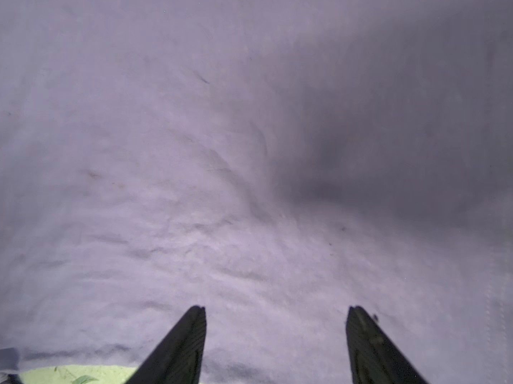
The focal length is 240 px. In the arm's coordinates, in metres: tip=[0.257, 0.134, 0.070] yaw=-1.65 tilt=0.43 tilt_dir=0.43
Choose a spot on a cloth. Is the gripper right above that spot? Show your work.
Cloth: at (257, 146)
Where the gripper would land: (295, 256)
Gap right in the image ~ -0.023 m
Gap up in the image ~ 0.065 m
Image right, in the arm's axes = (cos(yaw), sin(yaw)) = (cos(-1.65), sin(-1.65)) = (-0.079, -0.997)
Image up, in the arm's axes = (-sin(yaw), cos(yaw)) = (0.997, -0.079)
Move = gap right * image right + gap up * image up = -0.023 * (-0.079, -0.997) + 0.065 * (0.997, -0.079) = (0.067, 0.018) m
Goal = tip + move = (0.257, 0.134) + (0.067, 0.018) = (0.324, 0.152) m
Length of the move = sqrt(0.067**2 + 0.018**2) = 0.069 m
Lined up (within 0.02 m)? 0.069 >= 0.02, so no
